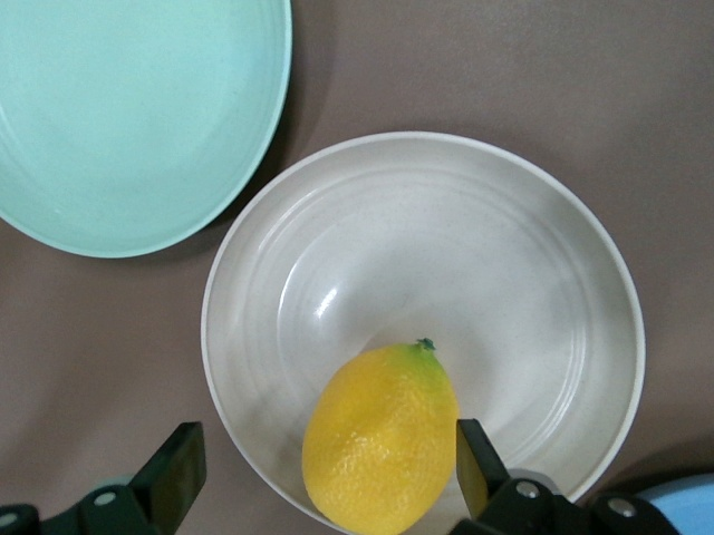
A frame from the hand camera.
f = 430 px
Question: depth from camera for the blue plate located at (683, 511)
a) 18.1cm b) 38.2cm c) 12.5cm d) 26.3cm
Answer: a

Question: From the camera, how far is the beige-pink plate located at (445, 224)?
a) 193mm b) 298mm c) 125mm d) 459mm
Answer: a

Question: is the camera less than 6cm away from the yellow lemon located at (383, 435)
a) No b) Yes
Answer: a

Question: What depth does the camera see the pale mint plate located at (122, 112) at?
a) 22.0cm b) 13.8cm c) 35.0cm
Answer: a

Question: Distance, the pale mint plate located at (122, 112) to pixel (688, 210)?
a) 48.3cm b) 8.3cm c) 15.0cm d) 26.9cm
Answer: d

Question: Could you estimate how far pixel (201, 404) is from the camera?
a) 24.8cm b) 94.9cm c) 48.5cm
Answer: a

